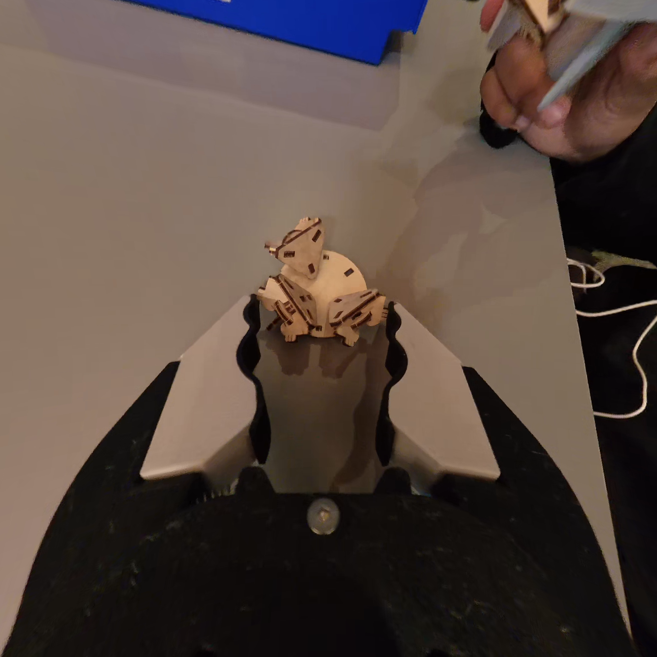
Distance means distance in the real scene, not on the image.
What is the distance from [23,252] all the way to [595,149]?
0.36 metres

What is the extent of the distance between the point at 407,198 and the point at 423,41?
16.6cm

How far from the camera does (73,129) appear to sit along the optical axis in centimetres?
16.4

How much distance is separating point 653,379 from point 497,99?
0.21 m

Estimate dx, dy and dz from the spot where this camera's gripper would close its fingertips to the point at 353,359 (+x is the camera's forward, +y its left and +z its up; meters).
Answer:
(0.003, -0.014, -0.032)

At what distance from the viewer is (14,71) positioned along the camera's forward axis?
0.552ft

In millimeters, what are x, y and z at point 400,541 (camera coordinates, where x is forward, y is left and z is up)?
(47, -12, -36)

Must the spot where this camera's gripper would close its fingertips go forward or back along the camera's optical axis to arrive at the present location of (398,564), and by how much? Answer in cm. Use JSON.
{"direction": "back", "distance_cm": 10.8}

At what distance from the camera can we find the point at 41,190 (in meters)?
0.15

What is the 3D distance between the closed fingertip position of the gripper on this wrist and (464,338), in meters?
0.09

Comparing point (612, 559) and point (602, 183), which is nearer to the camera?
point (612, 559)

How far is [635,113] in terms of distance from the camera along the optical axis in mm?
161

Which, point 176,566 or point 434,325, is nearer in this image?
point 176,566

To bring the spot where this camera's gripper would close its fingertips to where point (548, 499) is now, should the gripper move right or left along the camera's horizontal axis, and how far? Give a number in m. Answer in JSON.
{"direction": "right", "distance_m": 0.045}

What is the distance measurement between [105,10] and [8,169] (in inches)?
5.54

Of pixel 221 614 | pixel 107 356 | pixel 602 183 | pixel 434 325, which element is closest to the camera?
pixel 221 614

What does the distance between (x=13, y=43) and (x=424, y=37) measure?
0.975 feet

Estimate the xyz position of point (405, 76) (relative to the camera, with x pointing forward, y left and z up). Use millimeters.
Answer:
(222, -62, 203)

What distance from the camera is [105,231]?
5.98 inches

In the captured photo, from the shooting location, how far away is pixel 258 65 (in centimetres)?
20.1

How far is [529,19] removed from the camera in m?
0.09

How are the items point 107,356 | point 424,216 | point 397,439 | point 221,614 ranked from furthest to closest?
point 424,216, point 107,356, point 397,439, point 221,614

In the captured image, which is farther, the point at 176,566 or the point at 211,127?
the point at 211,127

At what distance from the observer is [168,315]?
0.15 m

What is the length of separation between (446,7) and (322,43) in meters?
0.15

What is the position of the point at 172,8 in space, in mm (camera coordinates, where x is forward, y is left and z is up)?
(197, 111, 228)

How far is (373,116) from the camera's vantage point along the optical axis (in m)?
0.20
